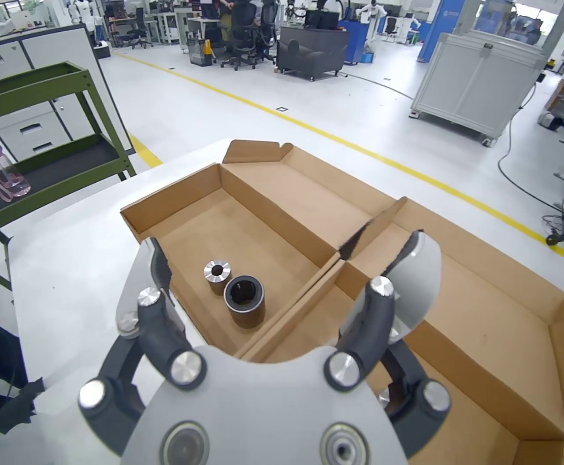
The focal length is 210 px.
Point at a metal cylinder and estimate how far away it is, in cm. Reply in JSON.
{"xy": [243, 293], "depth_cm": 29.3}
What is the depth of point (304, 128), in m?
2.076
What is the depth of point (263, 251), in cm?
38.8
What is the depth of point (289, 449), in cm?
4.4
